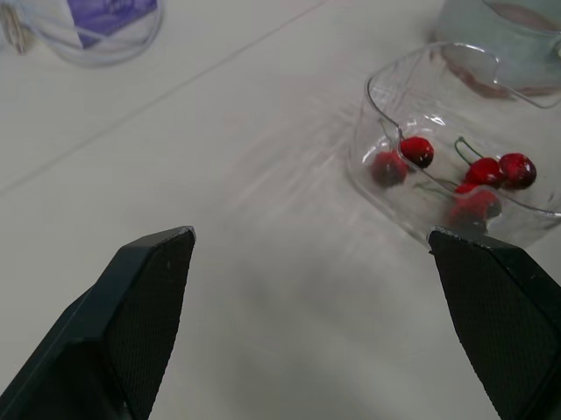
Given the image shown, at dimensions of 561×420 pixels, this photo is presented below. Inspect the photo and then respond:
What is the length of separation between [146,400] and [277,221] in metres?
0.185

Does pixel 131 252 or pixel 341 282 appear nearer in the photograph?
pixel 131 252

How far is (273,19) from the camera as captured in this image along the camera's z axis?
0.426m

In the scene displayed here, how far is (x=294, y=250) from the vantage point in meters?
0.238

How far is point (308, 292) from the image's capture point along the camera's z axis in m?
0.220

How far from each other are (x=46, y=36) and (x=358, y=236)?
35.9cm

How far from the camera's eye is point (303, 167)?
28.4 cm

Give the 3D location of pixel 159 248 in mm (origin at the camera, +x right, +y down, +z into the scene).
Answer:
(-27, 9, 77)

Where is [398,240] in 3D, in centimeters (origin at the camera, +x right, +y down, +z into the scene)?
(8.8, 2.3, 25.7)

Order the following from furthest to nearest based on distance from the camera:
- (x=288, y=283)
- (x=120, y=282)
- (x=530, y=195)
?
1. (x=530, y=195)
2. (x=288, y=283)
3. (x=120, y=282)

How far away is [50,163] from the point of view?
0.250m

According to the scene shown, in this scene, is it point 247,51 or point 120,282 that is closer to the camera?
point 120,282

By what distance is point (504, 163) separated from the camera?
0.289m

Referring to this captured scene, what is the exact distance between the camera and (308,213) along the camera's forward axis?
0.849 feet

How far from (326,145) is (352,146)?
2.4cm

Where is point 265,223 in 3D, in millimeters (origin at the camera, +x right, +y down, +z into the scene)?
(-11, 10, 247)

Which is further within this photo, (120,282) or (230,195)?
(230,195)

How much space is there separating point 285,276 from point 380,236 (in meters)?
0.082

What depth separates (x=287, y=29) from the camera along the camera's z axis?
16.41 inches

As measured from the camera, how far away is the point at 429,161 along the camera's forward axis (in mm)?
288

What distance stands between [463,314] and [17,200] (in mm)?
265

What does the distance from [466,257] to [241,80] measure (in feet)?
1.009

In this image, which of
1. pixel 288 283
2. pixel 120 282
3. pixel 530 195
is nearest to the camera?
pixel 120 282
